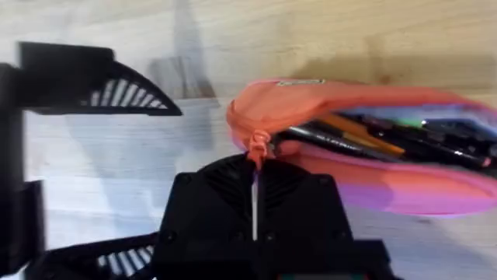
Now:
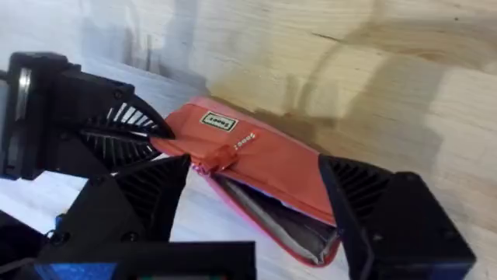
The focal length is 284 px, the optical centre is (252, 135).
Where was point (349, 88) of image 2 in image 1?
[453, 24]
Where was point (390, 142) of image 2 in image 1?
out of view
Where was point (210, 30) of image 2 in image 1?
[254, 24]
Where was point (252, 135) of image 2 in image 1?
moved
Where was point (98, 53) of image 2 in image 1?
hidden
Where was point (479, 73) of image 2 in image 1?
out of view
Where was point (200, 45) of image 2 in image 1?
[245, 44]
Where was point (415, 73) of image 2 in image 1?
out of view
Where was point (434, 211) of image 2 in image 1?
on the gripper
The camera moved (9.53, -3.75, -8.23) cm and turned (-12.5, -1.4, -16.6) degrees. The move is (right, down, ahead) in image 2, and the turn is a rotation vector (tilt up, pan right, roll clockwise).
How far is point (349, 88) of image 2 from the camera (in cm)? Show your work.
Same point in image 1: (453, 24)
Lens distortion: small
Without the rotation = (453, 24) rotated by (12.5, 1.4, 16.6) degrees = (519, 17)
Parallax in x = 519 - 349 = 170 px
Pixels from centre = 519 - 252 = 267 px
Depth = (focal length * move right - pixels from centre * move ahead) / parallax = (284 * 9.53 - 267 * (-8.23)) / 170 = (2706.52 - (-2197.41)) / 170 = 4903.93 / 170 = 28.8 cm
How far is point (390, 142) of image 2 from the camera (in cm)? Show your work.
Same point in image 1: out of view, so can't triangulate
Estimated depth ~ 28.7 cm
